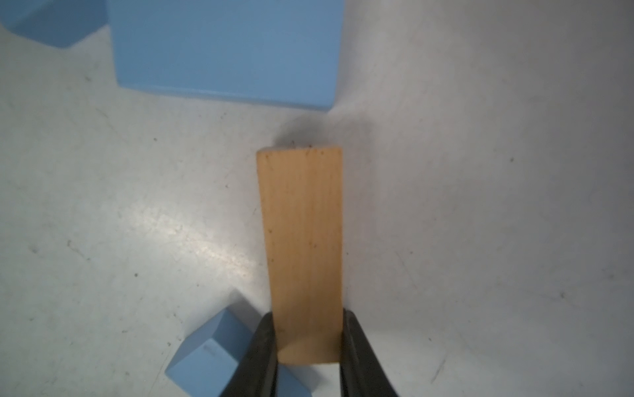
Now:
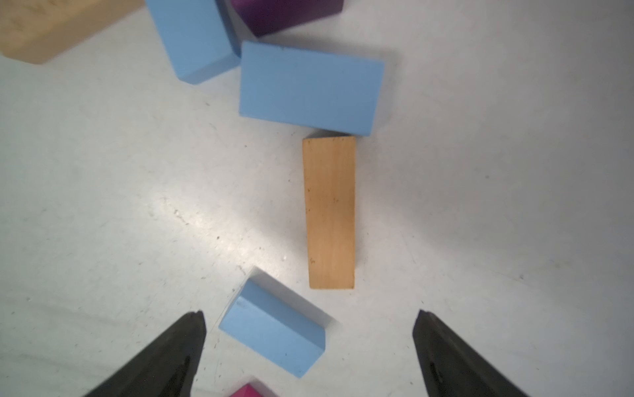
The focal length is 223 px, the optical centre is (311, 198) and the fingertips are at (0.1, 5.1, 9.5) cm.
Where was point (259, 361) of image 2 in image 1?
out of view
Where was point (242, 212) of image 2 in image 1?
[166, 237]
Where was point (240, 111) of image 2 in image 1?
[119, 79]
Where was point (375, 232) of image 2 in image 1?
[358, 250]
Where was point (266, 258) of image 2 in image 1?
[210, 296]
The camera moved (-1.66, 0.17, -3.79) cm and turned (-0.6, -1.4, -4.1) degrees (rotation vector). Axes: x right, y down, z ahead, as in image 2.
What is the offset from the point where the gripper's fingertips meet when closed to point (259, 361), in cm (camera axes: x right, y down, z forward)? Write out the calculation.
Same point in image 1: out of view, so can't triangulate
Depth by eye ≈ 15.4 cm
Right of the camera ≈ -3.6 cm
Down from the camera ≈ 10.5 cm
Offset = (right, down, depth) − fingertips = (-3.6, 10.5, 15.4) − (0.1, 5.1, 9.5) = (-3.7, 5.4, 5.9) cm
Between the fingers? no
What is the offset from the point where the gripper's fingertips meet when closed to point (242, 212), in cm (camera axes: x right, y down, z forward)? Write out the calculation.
Same point in image 1: (166, 237)
Lens distortion: small
With the camera's turn undone = (166, 237) rotated by (0.6, 1.4, 4.1) degrees = (172, 224)
Shift in x = 172 − 242 = -70 px
Pixels from centre = 172 − 311 = -139 px
Depth = (focal length × move right − pixels from centre × move ahead) / shift = (223 × (-1.66) − (-139) × (-3.79)) / (-70) = (-370.18 − 526.81) / (-70) = -896.99 / (-70) = 12.8 cm
Right of the camera = (x − centre x) × depth / focal length = (242 − 311) × 12.8 / 223 = -4.0 cm
Down from the camera = (y − centre y) × depth / focal length = (212 − 198) × 12.8 / 223 = 0.8 cm
Offset = (right, down, depth) − fingertips = (-4.0, 0.8, 12.8) − (0.1, 5.1, 9.5) = (-4.1, -4.3, 3.3) cm
Between the fingers? no
